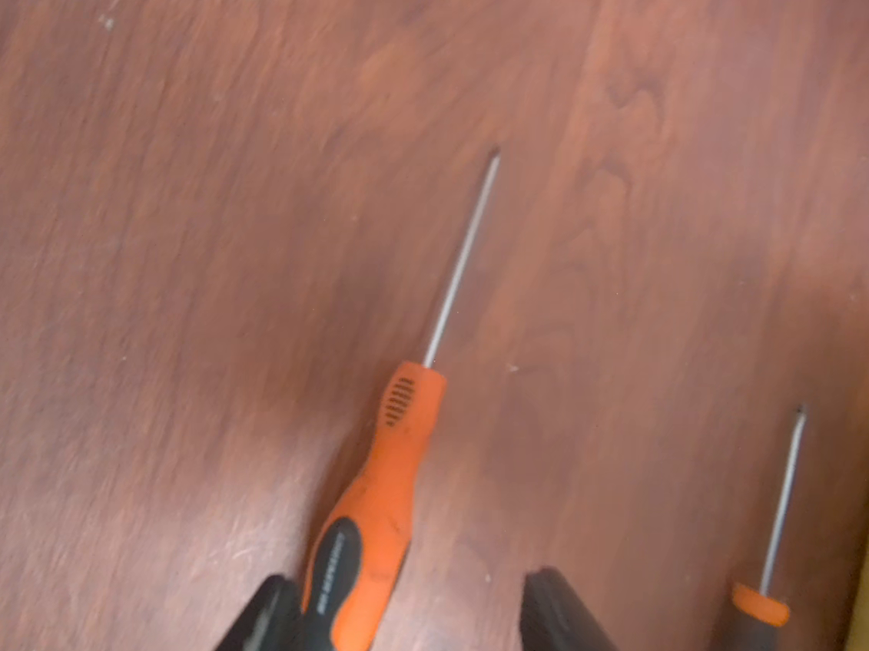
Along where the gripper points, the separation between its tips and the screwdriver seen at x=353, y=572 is 0.029 metres.
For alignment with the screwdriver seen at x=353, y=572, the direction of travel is left.
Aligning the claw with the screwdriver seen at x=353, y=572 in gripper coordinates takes 0.017 metres left and 0.035 metres down.
